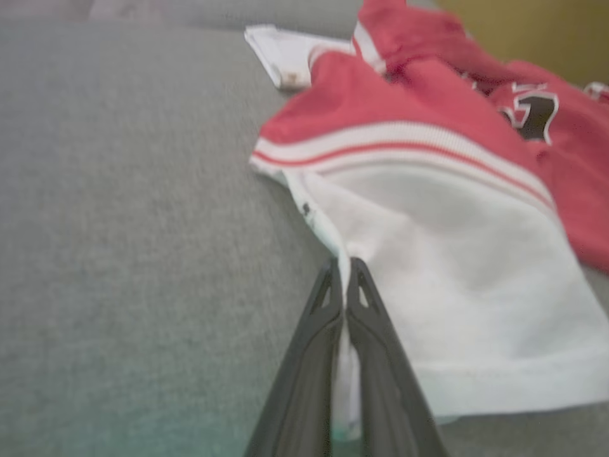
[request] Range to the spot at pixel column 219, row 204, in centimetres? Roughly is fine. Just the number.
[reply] 14
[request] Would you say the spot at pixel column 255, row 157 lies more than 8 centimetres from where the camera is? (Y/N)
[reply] Y.
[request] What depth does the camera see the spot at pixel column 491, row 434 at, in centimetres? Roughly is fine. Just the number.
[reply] 10
